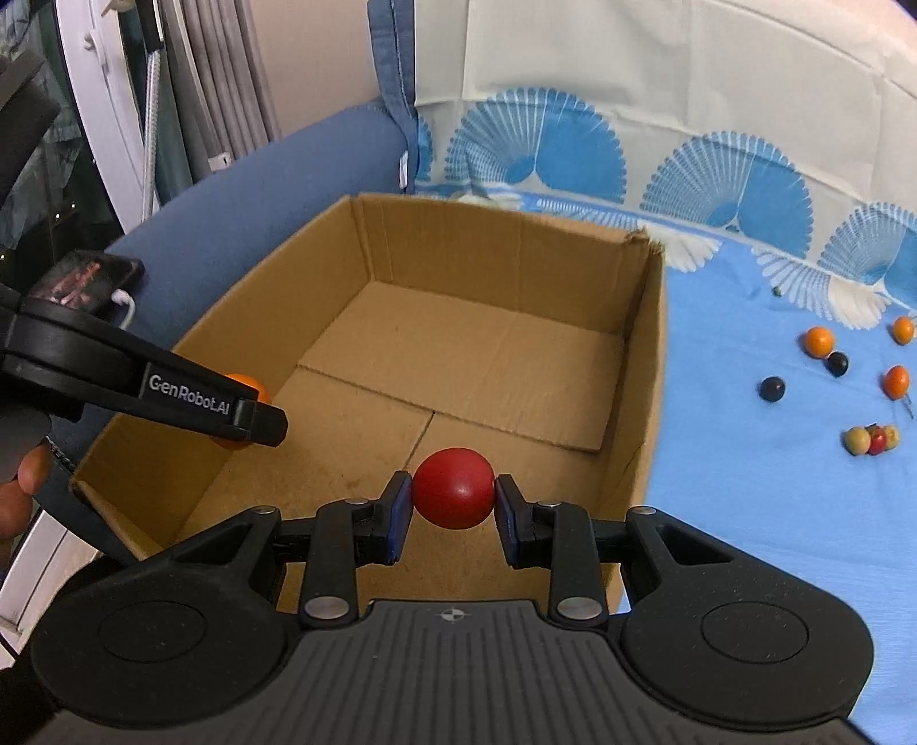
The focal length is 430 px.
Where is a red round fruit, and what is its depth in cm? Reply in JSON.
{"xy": [453, 487], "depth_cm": 13.0}
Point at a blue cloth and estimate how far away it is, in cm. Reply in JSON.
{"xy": [745, 516], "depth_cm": 25.7}
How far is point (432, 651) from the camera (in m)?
0.048
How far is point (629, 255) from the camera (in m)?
0.297
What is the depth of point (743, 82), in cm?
35.8
